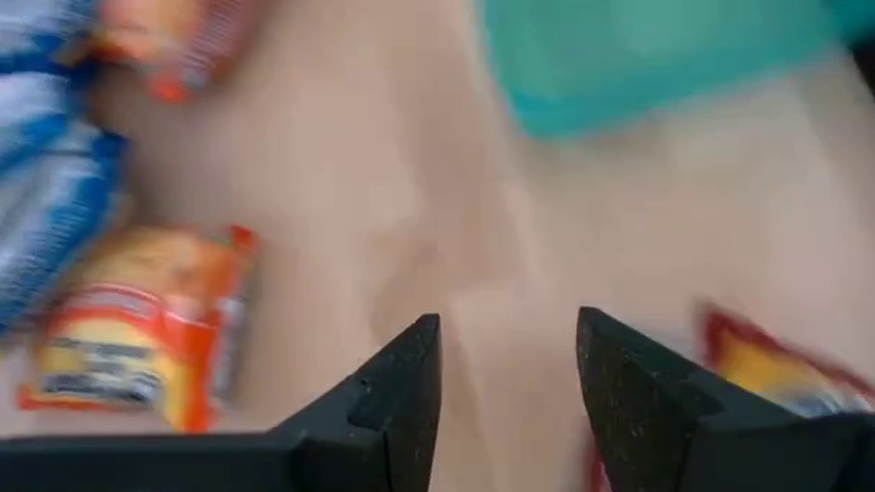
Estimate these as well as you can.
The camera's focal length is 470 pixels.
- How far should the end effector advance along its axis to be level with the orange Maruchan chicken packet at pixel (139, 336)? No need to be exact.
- 0.12 m.
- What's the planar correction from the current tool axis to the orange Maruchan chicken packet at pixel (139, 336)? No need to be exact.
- 0.19 m left; 0.07 m down.
